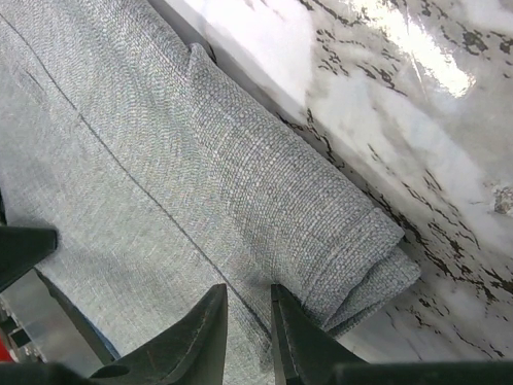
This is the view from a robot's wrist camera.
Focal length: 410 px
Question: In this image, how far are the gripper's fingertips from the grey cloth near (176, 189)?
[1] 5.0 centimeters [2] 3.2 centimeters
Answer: 1

